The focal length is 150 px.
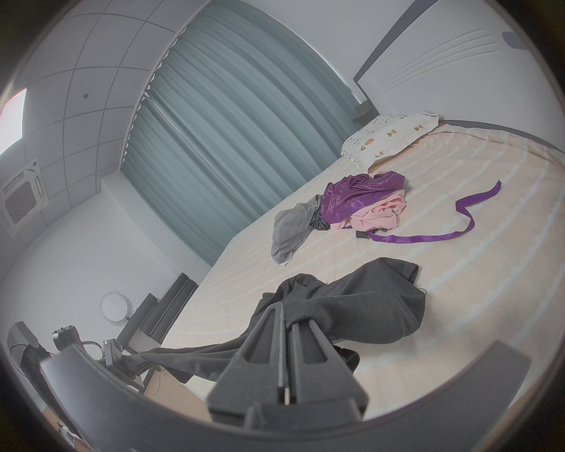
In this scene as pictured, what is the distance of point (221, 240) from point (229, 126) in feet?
5.36

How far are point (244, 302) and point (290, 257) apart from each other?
0.809 ft

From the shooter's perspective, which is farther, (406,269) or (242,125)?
(242,125)

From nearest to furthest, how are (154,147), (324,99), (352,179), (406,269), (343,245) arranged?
(406,269)
(343,245)
(352,179)
(324,99)
(154,147)

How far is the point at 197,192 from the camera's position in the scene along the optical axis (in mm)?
1933

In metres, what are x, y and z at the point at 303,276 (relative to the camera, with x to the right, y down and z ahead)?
(0.058, 0.136, 0.402)

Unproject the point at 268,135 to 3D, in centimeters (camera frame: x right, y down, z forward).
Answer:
(-14.0, -93.0, 142.4)

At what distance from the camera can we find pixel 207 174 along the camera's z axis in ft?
5.77

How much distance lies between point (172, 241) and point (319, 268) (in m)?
2.92

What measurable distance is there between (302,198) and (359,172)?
0.44 metres

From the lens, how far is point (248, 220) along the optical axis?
2027 millimetres

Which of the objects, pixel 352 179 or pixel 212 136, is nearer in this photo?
pixel 352 179

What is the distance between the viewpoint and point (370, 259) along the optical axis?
30.8 cm

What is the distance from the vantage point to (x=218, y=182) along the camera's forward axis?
179.7 centimetres

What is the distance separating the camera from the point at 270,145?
147.4cm

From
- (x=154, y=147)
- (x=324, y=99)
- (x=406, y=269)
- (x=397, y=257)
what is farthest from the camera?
(x=154, y=147)

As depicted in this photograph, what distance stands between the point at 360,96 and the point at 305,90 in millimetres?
512

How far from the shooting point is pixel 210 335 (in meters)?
0.49

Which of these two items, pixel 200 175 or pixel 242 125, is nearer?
pixel 242 125

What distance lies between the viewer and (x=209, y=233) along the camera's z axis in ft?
7.55

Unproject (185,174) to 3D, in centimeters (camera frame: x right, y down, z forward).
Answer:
(-132.0, -70.7, 181.2)

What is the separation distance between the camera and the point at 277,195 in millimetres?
1759

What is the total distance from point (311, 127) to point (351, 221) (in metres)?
1.30
